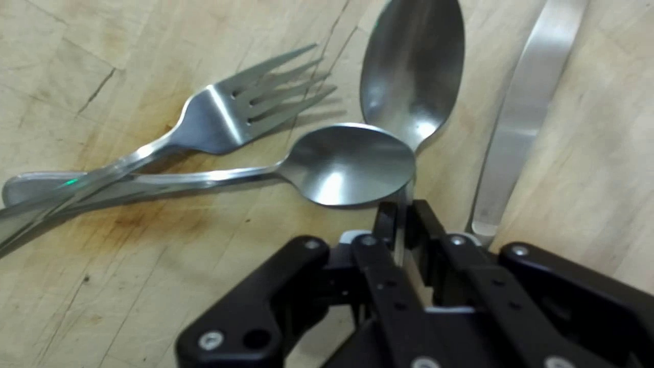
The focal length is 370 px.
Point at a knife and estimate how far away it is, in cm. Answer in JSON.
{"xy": [526, 113], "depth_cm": 17.6}
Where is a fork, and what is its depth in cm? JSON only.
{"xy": [219, 123], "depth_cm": 15.0}
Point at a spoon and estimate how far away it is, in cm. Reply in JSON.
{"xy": [412, 66], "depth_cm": 16.0}
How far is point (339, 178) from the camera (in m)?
0.164
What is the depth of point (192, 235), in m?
0.169
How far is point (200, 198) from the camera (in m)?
0.165
